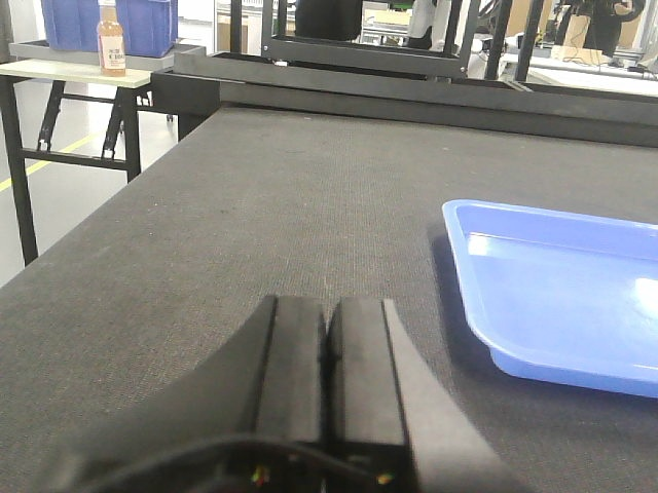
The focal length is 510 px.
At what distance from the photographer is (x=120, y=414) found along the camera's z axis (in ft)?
0.539

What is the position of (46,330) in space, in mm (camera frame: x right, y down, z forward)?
(-174, 69, 330)

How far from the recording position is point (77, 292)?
1.223 ft

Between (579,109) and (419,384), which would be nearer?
(419,384)

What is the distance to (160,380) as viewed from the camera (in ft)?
0.972

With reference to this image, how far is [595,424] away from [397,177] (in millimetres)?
433

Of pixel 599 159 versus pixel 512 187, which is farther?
pixel 599 159

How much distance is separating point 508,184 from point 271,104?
0.477m

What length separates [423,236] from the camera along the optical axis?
1.681ft

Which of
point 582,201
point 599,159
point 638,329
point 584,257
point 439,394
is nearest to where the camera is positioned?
point 439,394

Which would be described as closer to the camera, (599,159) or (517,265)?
(517,265)

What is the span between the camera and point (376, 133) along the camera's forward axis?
0.897 m

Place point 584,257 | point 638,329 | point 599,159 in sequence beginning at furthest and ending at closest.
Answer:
point 599,159
point 584,257
point 638,329

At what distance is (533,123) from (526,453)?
2.610 feet

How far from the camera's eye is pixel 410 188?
2.137ft

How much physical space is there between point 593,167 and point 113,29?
3.534 feet

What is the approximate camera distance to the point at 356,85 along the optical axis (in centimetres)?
93.8

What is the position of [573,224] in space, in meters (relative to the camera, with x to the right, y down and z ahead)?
(0.247, 0.001, 0.494)

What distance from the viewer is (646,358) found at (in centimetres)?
35.8

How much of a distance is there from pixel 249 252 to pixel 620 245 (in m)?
0.357

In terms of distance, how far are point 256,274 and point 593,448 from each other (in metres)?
0.256

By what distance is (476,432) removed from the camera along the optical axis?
7.5 centimetres

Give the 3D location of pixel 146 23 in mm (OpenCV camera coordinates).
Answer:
(-449, -529, 1346)
